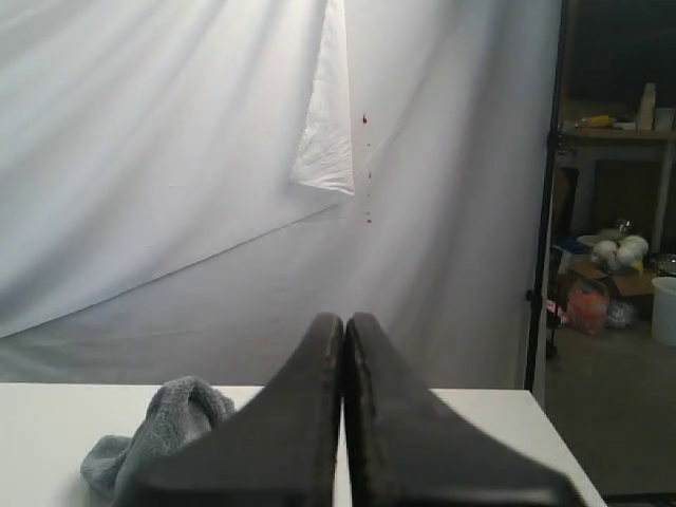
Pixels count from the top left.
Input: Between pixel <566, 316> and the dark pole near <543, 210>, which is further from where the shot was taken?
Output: My answer is pixel <566, 316>.
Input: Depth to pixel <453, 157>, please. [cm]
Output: 130 centimetres or so.
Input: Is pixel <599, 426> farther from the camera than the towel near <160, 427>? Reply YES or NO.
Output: YES
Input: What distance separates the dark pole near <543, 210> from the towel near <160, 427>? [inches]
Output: About 45 inches, straight-line.
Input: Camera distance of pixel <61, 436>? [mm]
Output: Estimated at 665 millimetres.
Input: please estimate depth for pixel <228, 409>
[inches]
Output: It's about 21 inches away.
